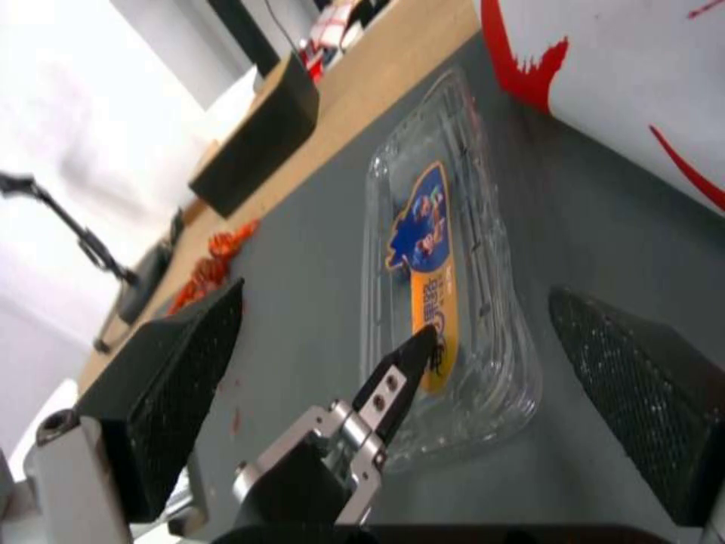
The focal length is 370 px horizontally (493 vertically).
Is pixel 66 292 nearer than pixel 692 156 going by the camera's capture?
No

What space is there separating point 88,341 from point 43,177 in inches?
19.98

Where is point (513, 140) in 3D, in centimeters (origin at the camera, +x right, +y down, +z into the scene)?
(12.1, -8.1, 29.6)

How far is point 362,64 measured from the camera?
1.959 feet

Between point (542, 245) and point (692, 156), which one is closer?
point (692, 156)

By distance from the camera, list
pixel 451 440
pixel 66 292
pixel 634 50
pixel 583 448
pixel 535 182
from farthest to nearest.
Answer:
pixel 66 292
pixel 535 182
pixel 451 440
pixel 583 448
pixel 634 50

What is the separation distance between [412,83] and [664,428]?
0.43 m

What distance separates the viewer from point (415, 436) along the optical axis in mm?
230

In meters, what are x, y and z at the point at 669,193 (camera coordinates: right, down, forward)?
(0.169, -0.034, 0.201)

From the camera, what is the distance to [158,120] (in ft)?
2.38

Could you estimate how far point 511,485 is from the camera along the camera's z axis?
0.621 ft

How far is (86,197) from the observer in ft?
2.76

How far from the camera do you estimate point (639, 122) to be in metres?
0.17

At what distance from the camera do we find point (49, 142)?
2.498ft

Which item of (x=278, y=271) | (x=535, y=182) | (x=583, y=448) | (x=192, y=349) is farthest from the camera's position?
(x=278, y=271)

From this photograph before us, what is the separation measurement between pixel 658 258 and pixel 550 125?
11.8 cm

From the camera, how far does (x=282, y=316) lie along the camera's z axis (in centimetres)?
40.8

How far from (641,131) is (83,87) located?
87.7cm

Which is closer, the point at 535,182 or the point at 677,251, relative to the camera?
the point at 677,251

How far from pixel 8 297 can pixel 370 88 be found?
1.18 metres

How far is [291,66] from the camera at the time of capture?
1.911 ft

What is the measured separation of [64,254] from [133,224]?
0.747ft

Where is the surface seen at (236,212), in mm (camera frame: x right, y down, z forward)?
(-232, -83, 660)
